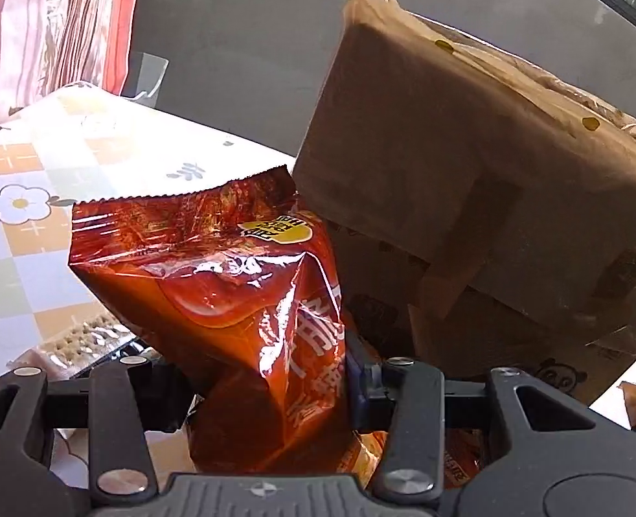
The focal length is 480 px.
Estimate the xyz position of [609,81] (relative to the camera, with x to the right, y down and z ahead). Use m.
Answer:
(1.162, -0.657, 1.559)

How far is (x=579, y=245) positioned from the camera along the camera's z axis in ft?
0.874

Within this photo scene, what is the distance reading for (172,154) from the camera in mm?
481

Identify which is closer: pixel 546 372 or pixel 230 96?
pixel 546 372

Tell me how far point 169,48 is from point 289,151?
1.794ft

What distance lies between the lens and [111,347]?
0.839 feet

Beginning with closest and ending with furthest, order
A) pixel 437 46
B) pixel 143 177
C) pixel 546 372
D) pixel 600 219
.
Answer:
pixel 437 46
pixel 600 219
pixel 546 372
pixel 143 177

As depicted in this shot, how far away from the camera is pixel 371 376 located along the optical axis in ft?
0.376

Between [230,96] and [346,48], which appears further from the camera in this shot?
[230,96]

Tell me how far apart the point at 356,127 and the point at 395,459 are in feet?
0.722

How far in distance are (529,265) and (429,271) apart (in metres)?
0.064

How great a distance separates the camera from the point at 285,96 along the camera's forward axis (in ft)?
5.033

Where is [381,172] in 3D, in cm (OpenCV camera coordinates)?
(3.7, -4.9, 27.5)

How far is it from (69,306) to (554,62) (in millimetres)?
1759

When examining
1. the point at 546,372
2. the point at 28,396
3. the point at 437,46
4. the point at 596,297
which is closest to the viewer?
the point at 28,396

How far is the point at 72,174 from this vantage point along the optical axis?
39.3 centimetres

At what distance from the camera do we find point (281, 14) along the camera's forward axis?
4.453 feet

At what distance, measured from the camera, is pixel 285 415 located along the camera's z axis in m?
0.106

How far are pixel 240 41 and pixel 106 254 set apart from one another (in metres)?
1.467

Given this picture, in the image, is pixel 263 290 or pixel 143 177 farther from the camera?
pixel 143 177

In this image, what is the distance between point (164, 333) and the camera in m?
0.102

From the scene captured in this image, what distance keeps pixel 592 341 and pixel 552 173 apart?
5.26 inches

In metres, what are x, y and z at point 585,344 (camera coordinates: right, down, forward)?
(0.194, 0.064, 0.308)
